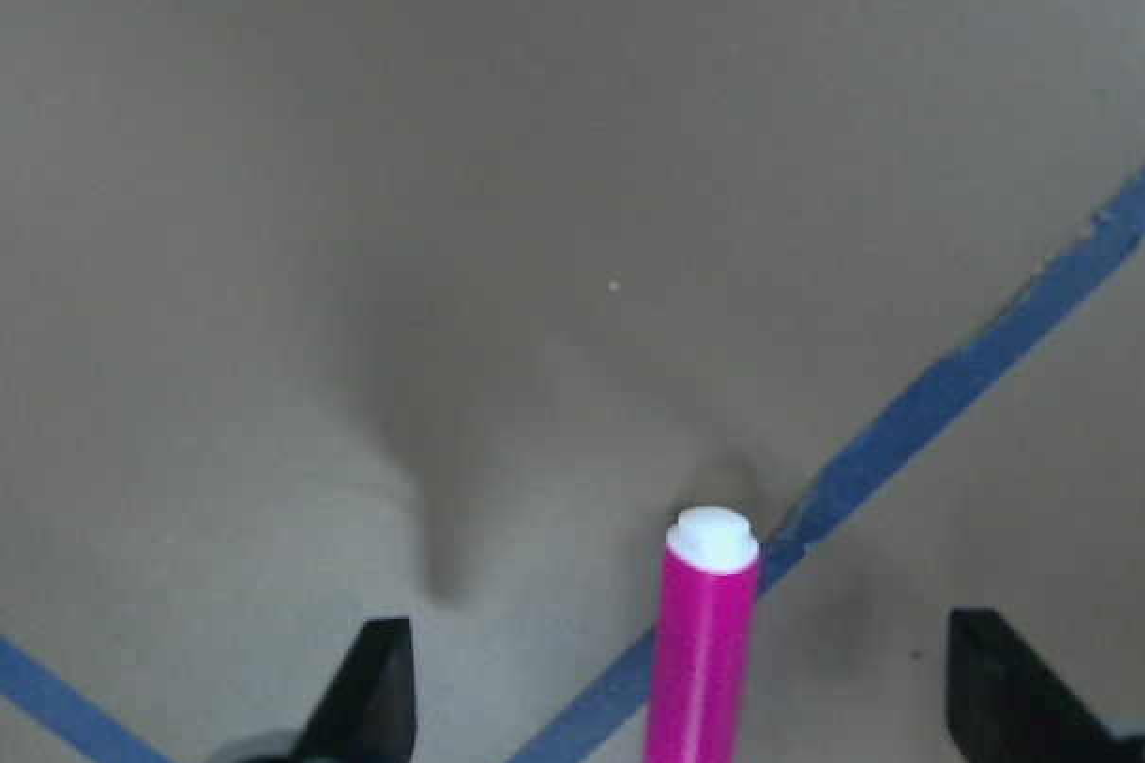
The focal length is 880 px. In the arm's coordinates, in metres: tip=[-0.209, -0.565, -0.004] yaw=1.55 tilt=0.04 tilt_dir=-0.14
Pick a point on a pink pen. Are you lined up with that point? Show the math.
Pink pen: pixel (699, 648)
Going straight down, the gripper lands at: (674, 633)
Gap right in the image ≈ 0.003 m
Gap up in the image ≈ 0.006 m
Image right, in the arm's axes = (cos(yaw), sin(yaw)) = (cos(1.55), sin(1.55)) = (0.021, 1.000)
Image up, in the arm's axes = (-sin(yaw), cos(yaw)) = (-1.000, 0.021)
Move = gap right × image right + gap up × image up = 0.003 × (0.021, 1.000) + 0.006 × (-1.000, 0.021) = (-0.006, 0.003) m
Target = tip + move = (-0.209, -0.565) + (-0.006, 0.003) = (-0.215, -0.562) m
Distance to move = √((-0.006)² + 0.003²) = 0.007 m
Lined up (within 0.02 m)? 0.007 < 0.02, so yes
